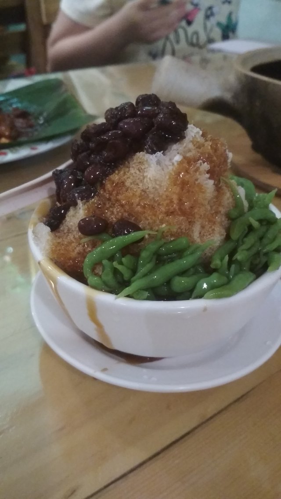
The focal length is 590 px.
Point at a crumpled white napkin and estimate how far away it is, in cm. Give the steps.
Location: (196, 79)
Endpoints: (153, 82), (235, 77)
Span in the image = √((235 - 153)² + (82 - 77)²) = 82 px
Physical span ≈ 10.5 cm
Distance = focal length × physical span / span in the image = 590 × 10.5 / 82 = 75.5 cm
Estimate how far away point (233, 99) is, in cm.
67.7
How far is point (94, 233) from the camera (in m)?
0.409
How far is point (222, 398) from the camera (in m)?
0.407
